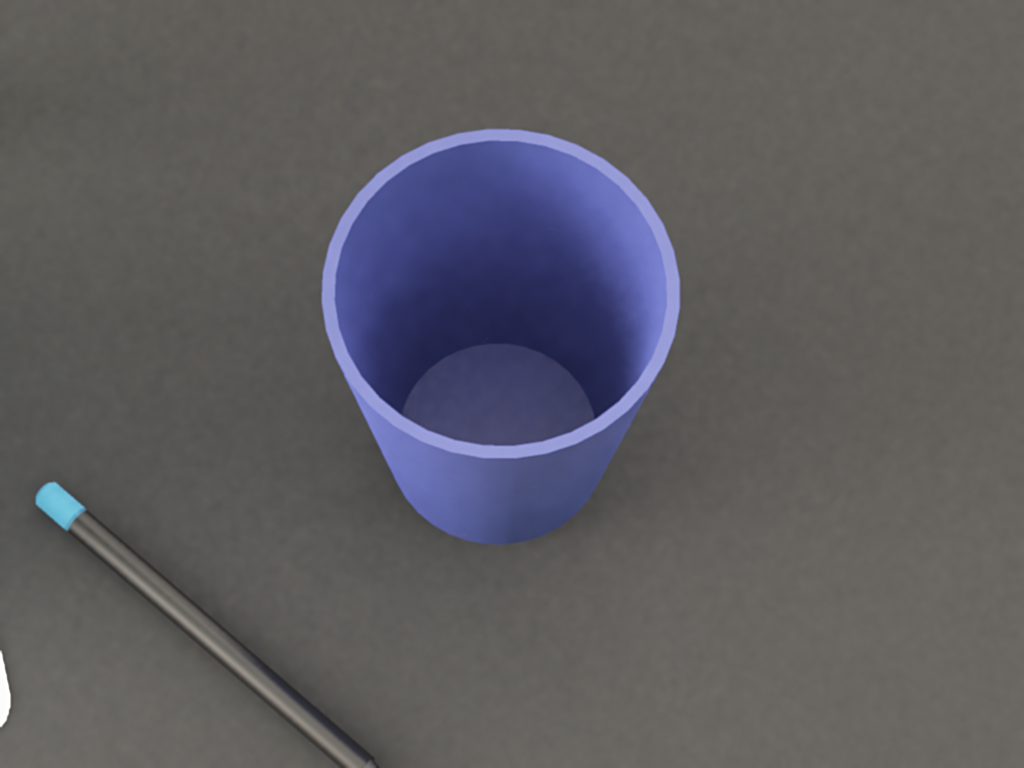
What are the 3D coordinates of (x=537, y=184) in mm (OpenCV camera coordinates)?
(6, -49, 690)

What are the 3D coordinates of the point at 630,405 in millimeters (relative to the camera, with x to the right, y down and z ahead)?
(28, 5, 651)

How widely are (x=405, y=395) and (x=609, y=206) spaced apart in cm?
10.1

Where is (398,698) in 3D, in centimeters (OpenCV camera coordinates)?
(-3.0, 8.2, 73.0)

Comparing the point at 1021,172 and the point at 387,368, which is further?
the point at 1021,172

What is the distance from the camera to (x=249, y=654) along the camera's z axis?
28.62 inches

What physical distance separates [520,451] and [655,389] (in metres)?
0.12

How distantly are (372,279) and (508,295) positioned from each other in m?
0.06

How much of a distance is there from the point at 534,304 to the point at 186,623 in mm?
124

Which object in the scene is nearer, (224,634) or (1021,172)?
(224,634)

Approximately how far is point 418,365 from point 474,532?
5.0cm

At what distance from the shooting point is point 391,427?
0.65m

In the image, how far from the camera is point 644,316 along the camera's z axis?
2.256 ft

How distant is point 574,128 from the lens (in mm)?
791

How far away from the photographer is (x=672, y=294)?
0.66 m

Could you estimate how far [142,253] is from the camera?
0.78m

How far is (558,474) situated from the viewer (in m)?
0.68

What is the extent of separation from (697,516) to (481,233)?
0.10 m

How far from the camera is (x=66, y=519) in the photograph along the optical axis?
29.11 inches

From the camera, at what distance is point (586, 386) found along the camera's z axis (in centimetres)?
75.4
